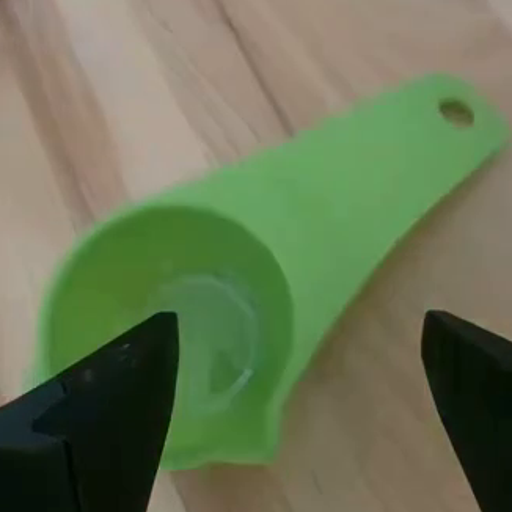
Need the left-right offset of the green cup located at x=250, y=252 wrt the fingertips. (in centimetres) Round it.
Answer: Left: 1 cm
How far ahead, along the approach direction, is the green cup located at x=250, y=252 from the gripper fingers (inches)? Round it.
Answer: 1 in
